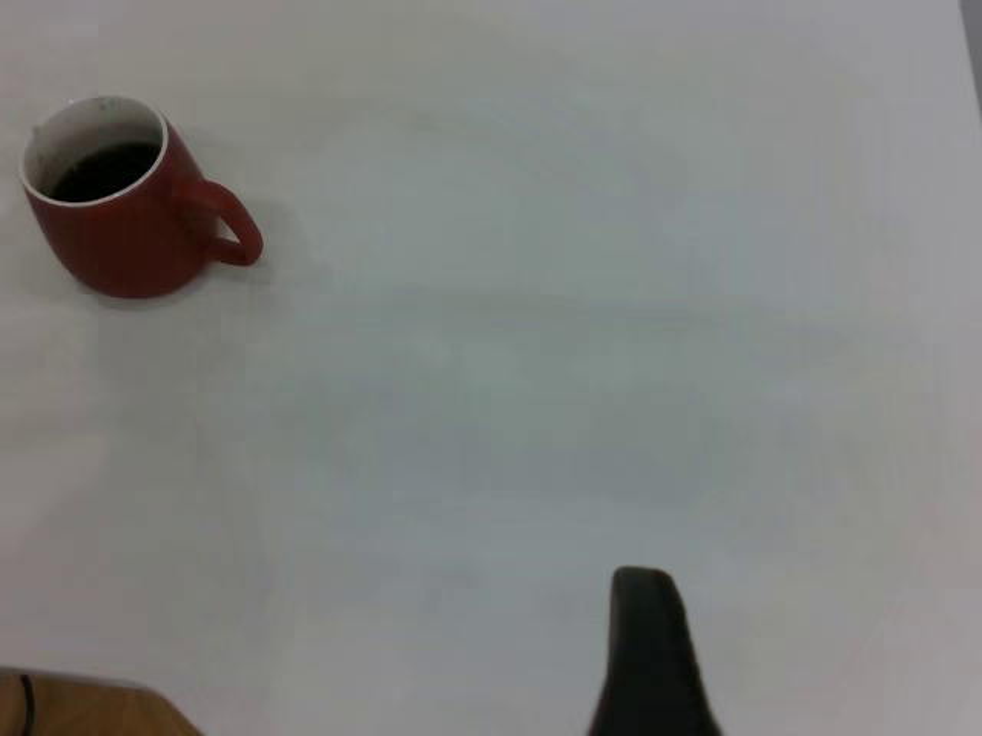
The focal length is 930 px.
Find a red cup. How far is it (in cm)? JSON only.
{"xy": [123, 215], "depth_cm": 50.4}
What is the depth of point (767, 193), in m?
0.612
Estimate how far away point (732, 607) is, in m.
0.476
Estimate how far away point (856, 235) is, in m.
0.596
